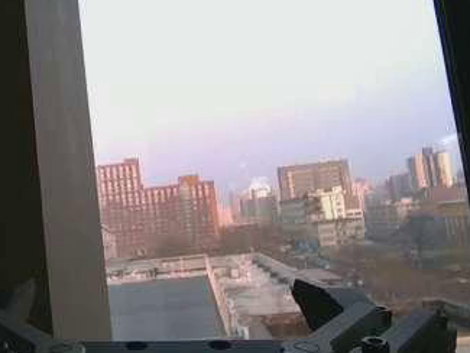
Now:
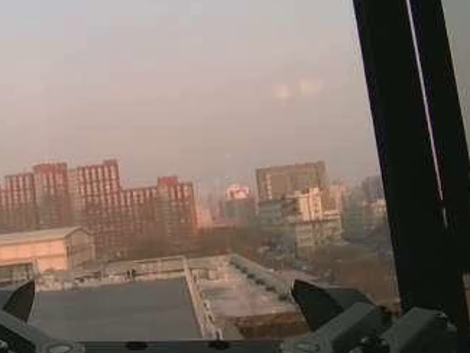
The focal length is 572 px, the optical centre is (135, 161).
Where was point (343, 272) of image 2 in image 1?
[365, 271]
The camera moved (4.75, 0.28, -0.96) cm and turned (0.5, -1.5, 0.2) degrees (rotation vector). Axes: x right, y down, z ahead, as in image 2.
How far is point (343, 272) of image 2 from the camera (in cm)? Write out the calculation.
In image 1: (365, 271)
Lens distortion: small
With the camera's turn undone = (365, 271) rotated by (-0.5, 1.5, -0.2) degrees = (383, 277)
Disparity in x = 383 − 343 = 40 px
Pixels from centre = 383 − 135 = 248 px
Depth = (focal length × move right − pixels from centre × move ahead) / disparity = (572 × 4.75 − 248 × (-0.96)) / 40 = (2717 − (-238.08)) / 40 = 2955.08 / 40 = 73.9 cm
